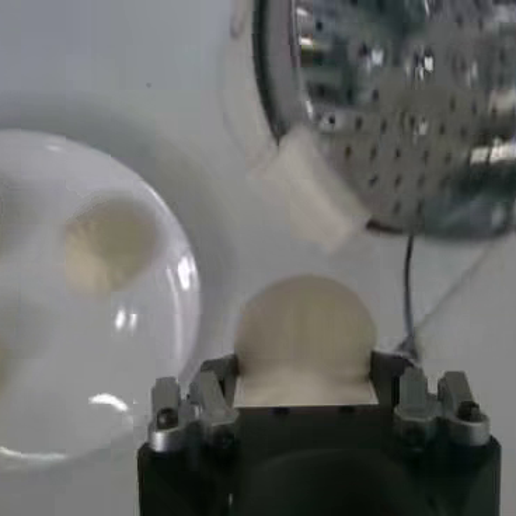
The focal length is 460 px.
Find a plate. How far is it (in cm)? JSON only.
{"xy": [91, 347], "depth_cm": 46.4}
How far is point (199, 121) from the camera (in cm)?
47.3
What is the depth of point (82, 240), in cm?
44.3
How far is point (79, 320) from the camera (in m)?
0.456
